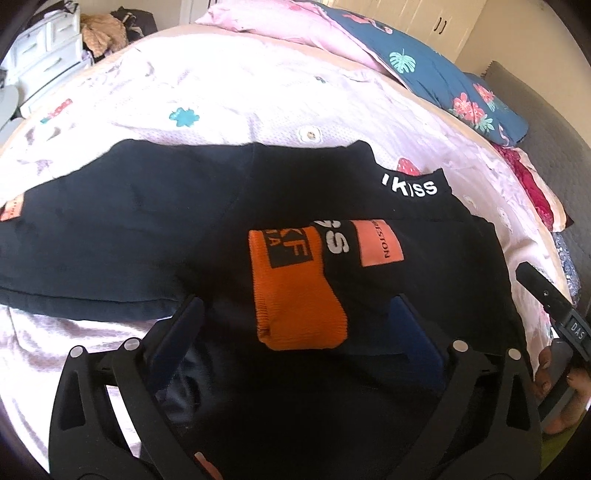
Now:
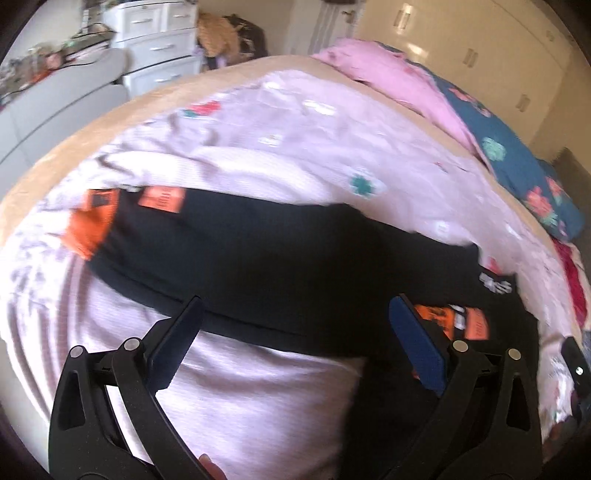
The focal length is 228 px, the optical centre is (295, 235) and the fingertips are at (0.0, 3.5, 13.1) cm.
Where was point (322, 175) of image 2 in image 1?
[133, 124]
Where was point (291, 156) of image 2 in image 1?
[112, 118]
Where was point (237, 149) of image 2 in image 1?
[68, 134]
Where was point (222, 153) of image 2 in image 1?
[57, 144]
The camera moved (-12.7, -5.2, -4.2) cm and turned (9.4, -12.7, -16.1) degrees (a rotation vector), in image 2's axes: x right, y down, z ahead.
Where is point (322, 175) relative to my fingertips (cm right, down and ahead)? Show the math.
Match in image 1: (133, 124)
Lens distortion: too large to triangulate
Depth ≈ 27.5 cm
Right of the camera ≈ 3.3 cm
Down from the camera ≈ -7.4 cm
Offset = (right, down, depth) − fingertips = (3.3, -7.4, 27.5) − (0.0, 3.5, 13.1) = (3.3, -10.9, 14.4) cm
Between the fingers? no
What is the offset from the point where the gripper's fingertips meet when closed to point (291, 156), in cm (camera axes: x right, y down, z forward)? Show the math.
Match in image 1: (112, 118)
Lens distortion: too large to triangulate
Depth ≈ 29.6 cm
Right of the camera ≈ -0.4 cm
Down from the camera ≈ -10.6 cm
Offset = (right, down, depth) − fingertips = (-0.4, -10.6, 29.6) − (0.0, 3.5, 13.1) = (-0.4, -14.1, 16.5) cm
Between the fingers? no
